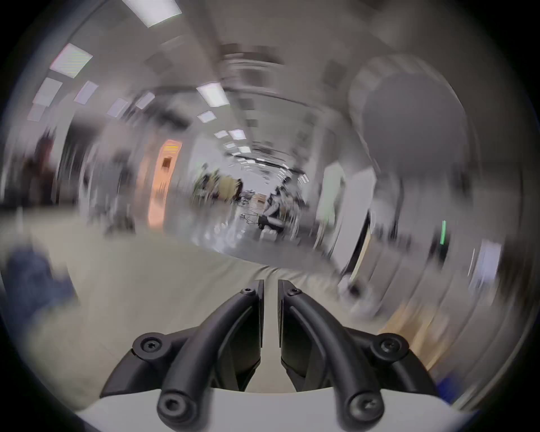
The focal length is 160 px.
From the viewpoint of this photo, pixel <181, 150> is 5857 mm away.
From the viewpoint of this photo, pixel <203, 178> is 5961 mm away.
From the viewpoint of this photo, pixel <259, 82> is 2747 mm away.
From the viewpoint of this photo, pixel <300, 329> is 62 mm away.
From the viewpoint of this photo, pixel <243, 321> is 66 mm away.
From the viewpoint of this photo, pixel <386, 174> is 940 mm away.
